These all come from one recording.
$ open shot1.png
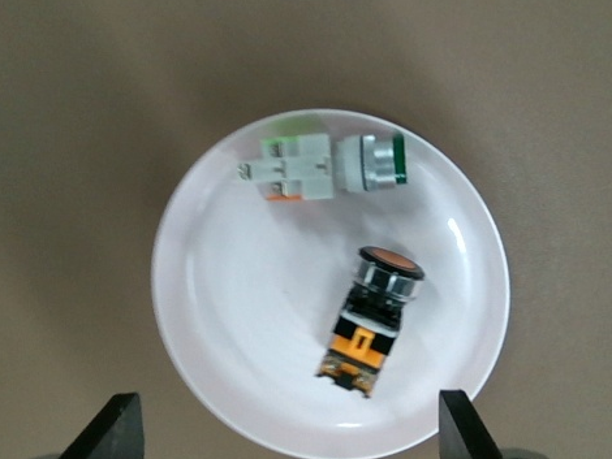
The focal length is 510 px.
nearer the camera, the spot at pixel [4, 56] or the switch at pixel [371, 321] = switch at pixel [371, 321]
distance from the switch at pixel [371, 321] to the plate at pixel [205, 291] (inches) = 4.0
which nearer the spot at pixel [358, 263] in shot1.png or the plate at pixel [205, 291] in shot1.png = spot at pixel [358, 263] in shot1.png
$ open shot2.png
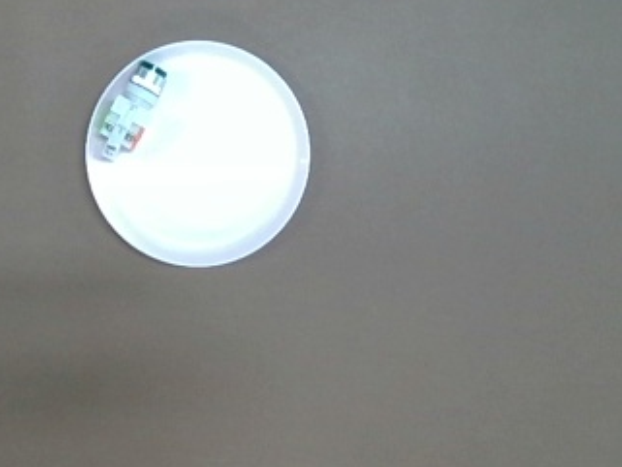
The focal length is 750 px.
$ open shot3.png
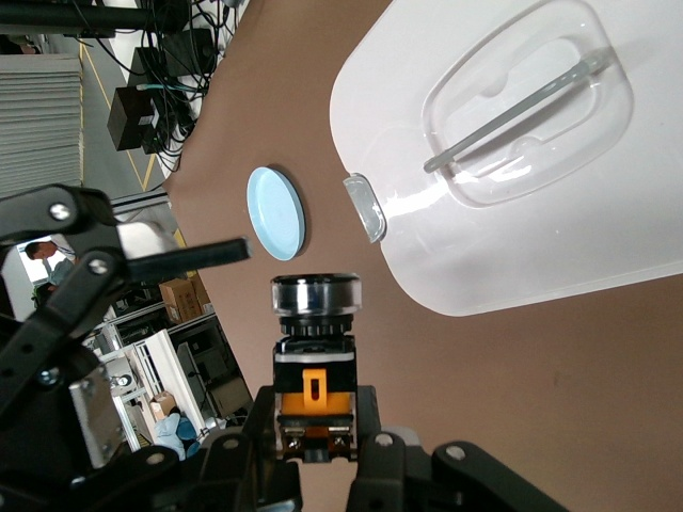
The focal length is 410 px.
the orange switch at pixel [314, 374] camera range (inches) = 5.0
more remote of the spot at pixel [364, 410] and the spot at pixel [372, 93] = spot at pixel [372, 93]
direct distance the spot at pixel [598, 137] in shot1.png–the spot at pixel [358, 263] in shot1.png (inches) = 5.2
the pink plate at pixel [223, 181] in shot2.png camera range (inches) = 24.9
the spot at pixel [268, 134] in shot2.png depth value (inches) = 24.9
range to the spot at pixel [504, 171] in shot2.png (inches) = 26.6
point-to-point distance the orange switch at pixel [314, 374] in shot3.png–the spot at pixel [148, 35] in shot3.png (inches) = 43.4
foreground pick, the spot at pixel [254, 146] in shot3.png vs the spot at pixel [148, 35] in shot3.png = spot at pixel [254, 146] in shot3.png
